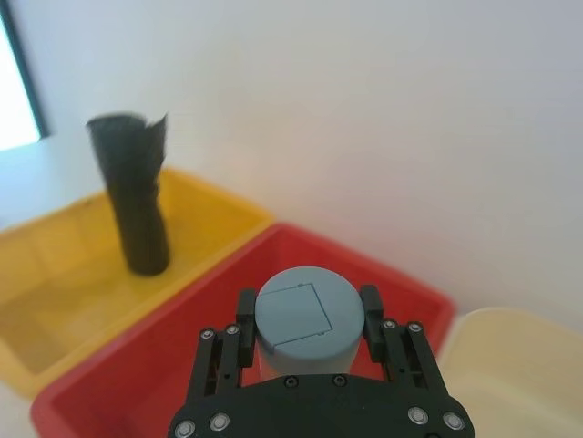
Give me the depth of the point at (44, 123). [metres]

0.767 m

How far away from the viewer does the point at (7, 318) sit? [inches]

12.7 in

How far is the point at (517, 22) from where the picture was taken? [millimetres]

248 mm

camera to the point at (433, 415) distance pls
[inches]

3.9 in

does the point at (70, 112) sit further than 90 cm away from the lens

No

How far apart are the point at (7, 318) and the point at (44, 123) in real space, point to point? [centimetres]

59.9 cm

